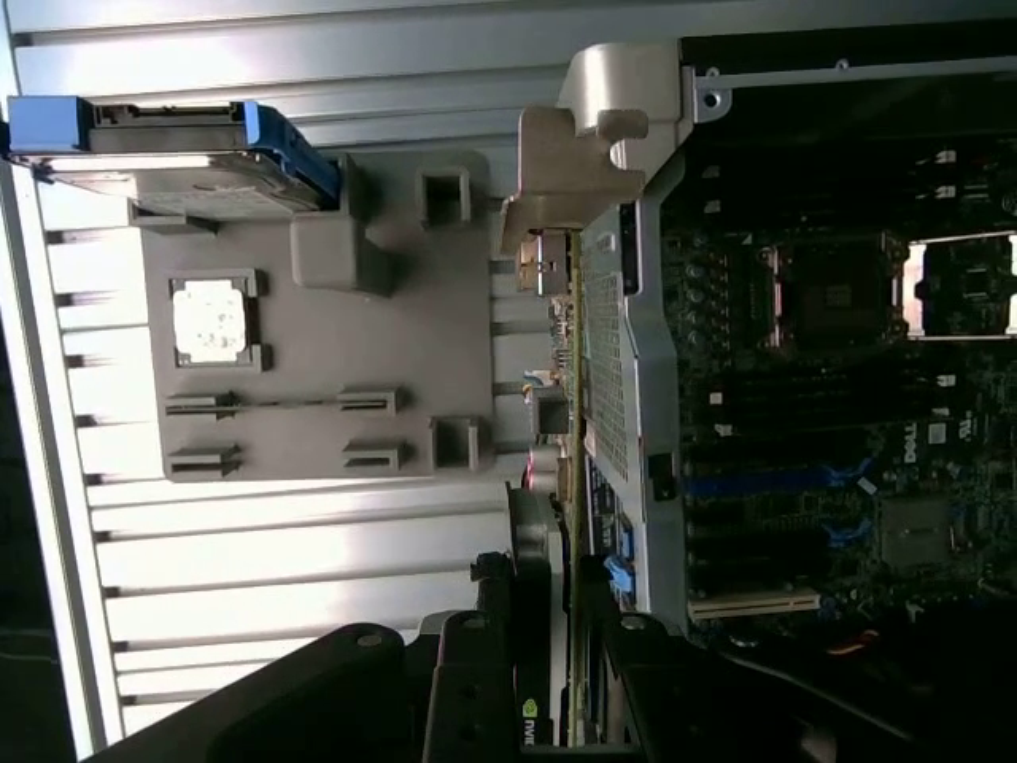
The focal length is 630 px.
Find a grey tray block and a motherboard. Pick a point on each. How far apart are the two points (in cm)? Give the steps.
Grey tray block: pixel (418, 342), depth ≈ 40.5 cm
Motherboard: pixel (842, 274), depth ≈ 39.1 cm
Gap across the image ≈ 27.2 cm
Depth gap = 40.5 - 39.1 = 1.4 cm
Distance = sqrt(gap across the image^2 + depth gap^2) = sqrt(27.2^2 + 1.4^2) = 27.2 cm
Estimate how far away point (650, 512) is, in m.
0.253
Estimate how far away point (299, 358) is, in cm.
40.5
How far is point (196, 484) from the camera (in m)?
0.421
